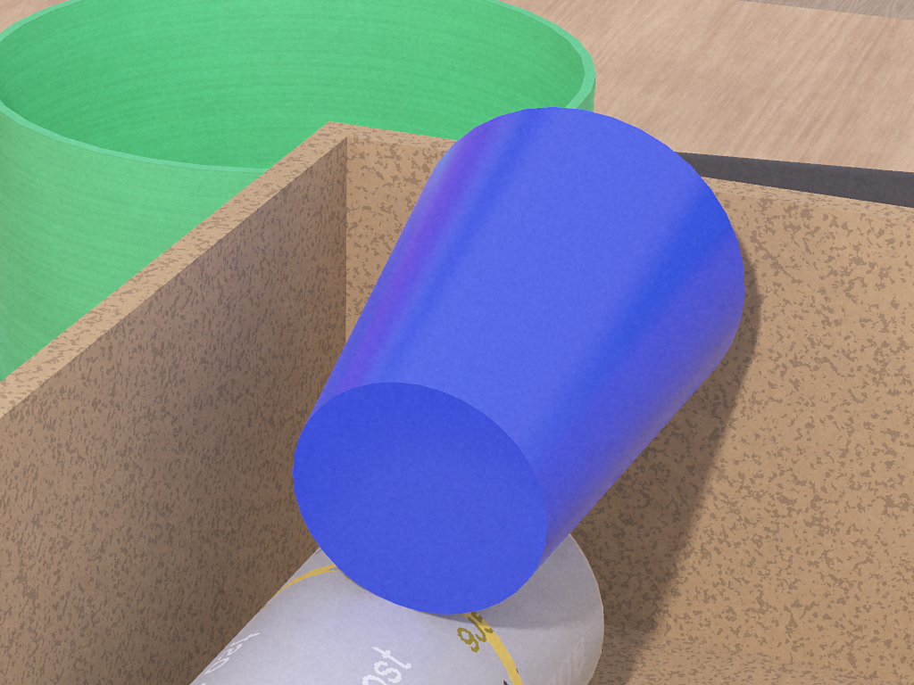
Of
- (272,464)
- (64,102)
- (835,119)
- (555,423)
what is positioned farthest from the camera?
(835,119)

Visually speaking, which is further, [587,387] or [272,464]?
[272,464]

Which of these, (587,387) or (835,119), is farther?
(835,119)

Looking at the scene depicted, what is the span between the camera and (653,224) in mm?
728

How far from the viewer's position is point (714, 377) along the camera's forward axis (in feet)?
2.61

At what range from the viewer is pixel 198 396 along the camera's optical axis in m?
0.75

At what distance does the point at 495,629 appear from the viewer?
712 mm

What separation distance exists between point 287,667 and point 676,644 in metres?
0.17

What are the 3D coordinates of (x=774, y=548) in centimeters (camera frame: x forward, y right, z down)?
(80.7, 7.5, 4.9)

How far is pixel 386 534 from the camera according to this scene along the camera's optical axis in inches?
27.24

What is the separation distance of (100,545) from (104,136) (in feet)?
1.02

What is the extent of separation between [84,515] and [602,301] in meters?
0.12

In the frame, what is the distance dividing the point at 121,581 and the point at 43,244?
0.617 feet

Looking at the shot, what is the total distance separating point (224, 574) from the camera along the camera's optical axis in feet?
2.55

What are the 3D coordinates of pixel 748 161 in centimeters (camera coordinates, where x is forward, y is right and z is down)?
(82.8, 7.1, -4.4)

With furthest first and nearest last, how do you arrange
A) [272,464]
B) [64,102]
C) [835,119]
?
[835,119], [64,102], [272,464]

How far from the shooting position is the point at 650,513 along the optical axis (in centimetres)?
81.5

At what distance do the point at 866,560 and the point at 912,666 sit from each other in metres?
0.03

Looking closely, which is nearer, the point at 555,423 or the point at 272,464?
the point at 555,423

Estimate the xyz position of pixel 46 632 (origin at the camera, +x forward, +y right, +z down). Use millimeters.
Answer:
(693, -84, 59)

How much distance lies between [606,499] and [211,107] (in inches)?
9.94

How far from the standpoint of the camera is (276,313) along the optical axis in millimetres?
783

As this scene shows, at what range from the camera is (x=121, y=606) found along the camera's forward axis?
2.383ft
